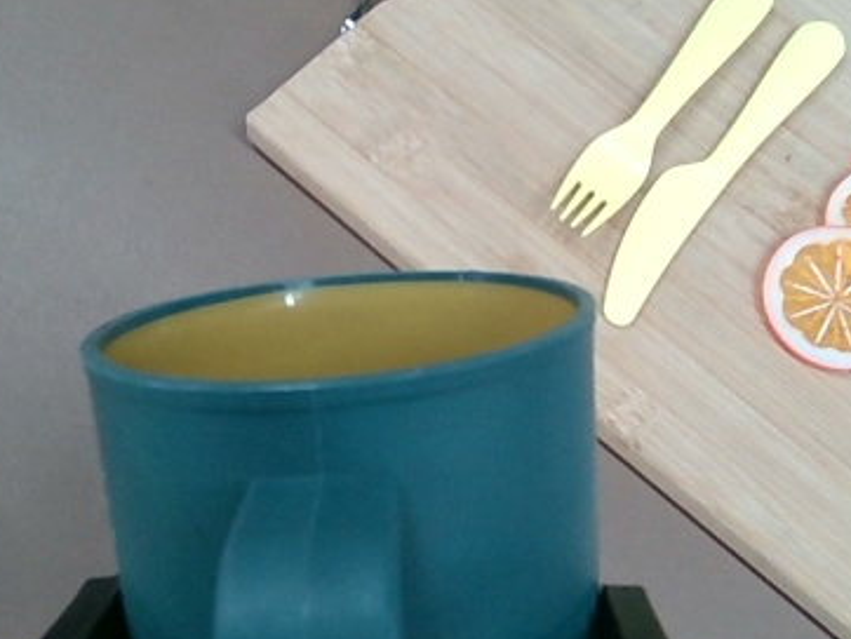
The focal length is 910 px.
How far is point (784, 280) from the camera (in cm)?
34.6
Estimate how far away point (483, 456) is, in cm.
11.6
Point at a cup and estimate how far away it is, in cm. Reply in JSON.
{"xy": [351, 459], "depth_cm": 11.2}
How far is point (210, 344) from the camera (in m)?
0.165
